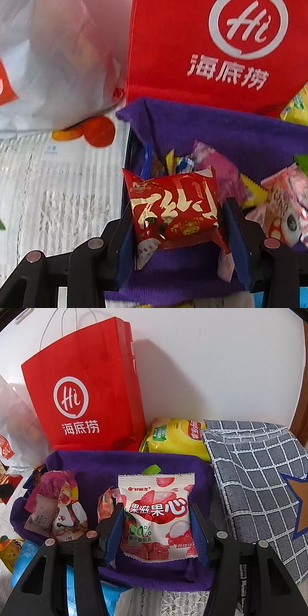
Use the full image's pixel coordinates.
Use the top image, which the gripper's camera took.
> The red paper bag located at <235, 9> is how far from the camera? A rough figure will do.
~0.15 m
> What's the depth of the spot at <46, 73> in this frame? A rough figure will do.
~0.17 m
> Find the distance between the purple cloth located at <221, 125> and the camera. A rough figure will do.
~0.27 m
> How far into the scene is the spot at <35, 152>, counting from the camera? A rough figure will do.
~0.23 m
> does the camera sit more than 0.1 m from the spot at <125, 114>
yep
> how far apart the purple cloth located at <221, 125> and the red paper bag located at <235, 9>
A rough figure will do.
~0.15 m
